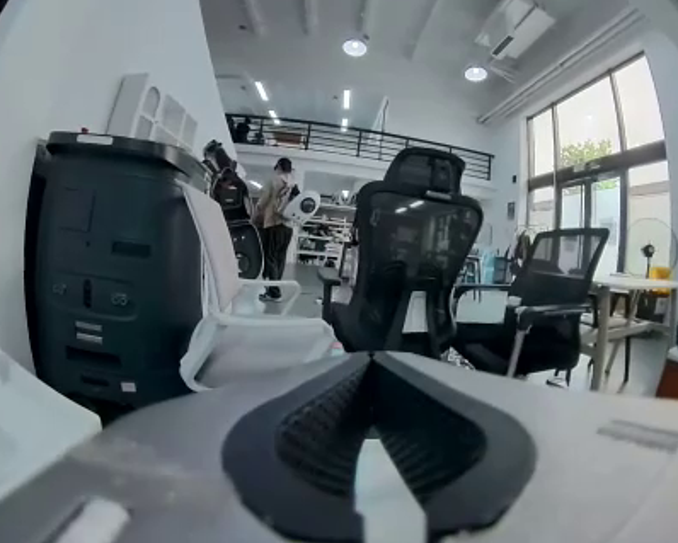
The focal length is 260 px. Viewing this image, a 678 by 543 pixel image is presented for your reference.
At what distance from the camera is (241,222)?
1.82 meters

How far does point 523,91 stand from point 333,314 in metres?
5.75

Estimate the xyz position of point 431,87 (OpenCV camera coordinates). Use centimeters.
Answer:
(215.2, -424.1, 475.2)

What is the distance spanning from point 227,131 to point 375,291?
4153 mm

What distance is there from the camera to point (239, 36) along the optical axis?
168.50 inches

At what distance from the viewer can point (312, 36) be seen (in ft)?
14.09

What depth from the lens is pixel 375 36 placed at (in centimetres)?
404.9

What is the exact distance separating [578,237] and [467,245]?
0.57 meters

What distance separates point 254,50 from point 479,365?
22.769 feet

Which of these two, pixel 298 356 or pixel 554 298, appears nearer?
pixel 298 356

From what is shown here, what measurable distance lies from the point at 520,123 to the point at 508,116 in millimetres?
462

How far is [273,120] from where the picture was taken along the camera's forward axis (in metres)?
5.34

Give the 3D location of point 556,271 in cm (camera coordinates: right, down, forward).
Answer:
(97.1, 4.1, 94.3)

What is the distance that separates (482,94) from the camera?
15.482ft

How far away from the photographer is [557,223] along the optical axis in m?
3.92

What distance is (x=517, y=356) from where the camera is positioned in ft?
2.43

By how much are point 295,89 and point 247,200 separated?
15.788ft

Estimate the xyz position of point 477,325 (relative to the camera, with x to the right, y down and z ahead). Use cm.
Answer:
(64.4, 27.7, 112.4)

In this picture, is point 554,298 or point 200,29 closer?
point 554,298

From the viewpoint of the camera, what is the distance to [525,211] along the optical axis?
460.2 centimetres

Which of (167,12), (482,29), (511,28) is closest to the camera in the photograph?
(167,12)

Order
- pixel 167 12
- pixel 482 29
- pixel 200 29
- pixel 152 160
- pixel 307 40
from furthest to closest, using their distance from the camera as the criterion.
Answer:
1. pixel 307 40
2. pixel 482 29
3. pixel 200 29
4. pixel 167 12
5. pixel 152 160

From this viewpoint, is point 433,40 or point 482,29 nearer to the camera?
point 482,29
